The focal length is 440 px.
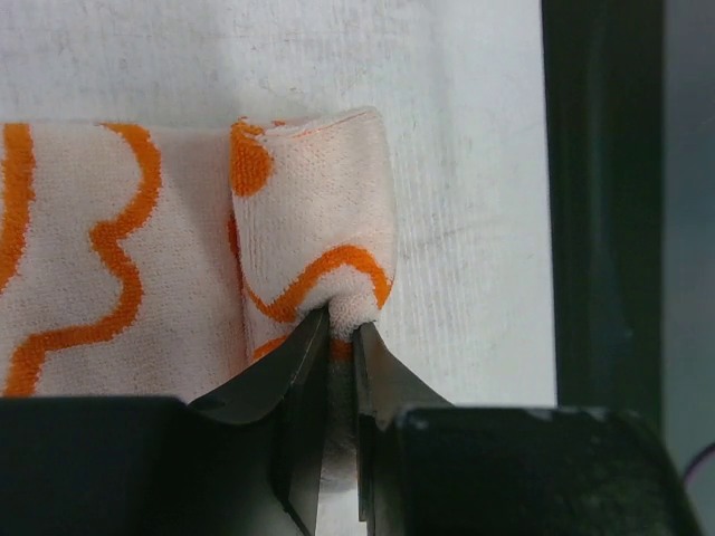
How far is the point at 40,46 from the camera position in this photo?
0.414 ft

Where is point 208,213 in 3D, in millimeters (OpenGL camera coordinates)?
(-52, 21, -154)

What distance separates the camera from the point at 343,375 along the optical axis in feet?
0.42

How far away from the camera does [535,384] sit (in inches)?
10.37

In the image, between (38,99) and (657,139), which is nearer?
(38,99)

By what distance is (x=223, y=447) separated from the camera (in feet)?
0.14

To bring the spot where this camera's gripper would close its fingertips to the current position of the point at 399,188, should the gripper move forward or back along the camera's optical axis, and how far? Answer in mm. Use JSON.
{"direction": "forward", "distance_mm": 48}

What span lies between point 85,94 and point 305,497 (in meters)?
0.13

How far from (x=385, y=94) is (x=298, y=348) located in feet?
0.43

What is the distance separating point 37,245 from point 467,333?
18.7 centimetres

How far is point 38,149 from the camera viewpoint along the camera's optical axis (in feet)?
0.41

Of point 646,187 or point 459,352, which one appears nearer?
point 459,352

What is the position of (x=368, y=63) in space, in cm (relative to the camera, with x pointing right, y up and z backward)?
(0.5, 8.9, -18.4)

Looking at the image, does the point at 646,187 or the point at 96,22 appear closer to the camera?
the point at 96,22

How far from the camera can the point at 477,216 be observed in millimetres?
226

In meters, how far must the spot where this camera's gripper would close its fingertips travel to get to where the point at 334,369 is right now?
0.02

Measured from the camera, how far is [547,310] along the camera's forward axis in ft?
0.87

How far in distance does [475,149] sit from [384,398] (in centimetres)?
17.5

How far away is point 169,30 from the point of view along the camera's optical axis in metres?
0.14

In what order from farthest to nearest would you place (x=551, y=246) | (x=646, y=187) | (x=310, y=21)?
(x=646, y=187), (x=551, y=246), (x=310, y=21)

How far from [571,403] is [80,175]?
0.969 ft

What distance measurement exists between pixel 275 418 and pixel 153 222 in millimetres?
103

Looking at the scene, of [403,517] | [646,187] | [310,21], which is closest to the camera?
[403,517]

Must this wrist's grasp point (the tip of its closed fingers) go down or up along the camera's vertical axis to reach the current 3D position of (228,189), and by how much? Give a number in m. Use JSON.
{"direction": "up", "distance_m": 0.047}

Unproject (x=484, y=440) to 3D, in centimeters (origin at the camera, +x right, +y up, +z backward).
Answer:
(0.9, -1.2, -3.1)

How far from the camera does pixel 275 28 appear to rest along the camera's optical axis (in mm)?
162

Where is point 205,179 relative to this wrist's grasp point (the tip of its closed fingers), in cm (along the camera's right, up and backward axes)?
(-4.7, 5.0, -0.3)
